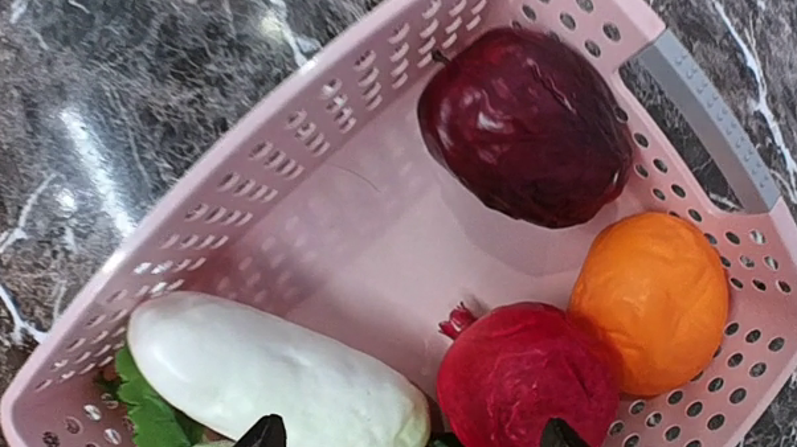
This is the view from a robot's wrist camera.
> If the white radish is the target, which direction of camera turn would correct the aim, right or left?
left
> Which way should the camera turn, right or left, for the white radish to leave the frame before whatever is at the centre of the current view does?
right
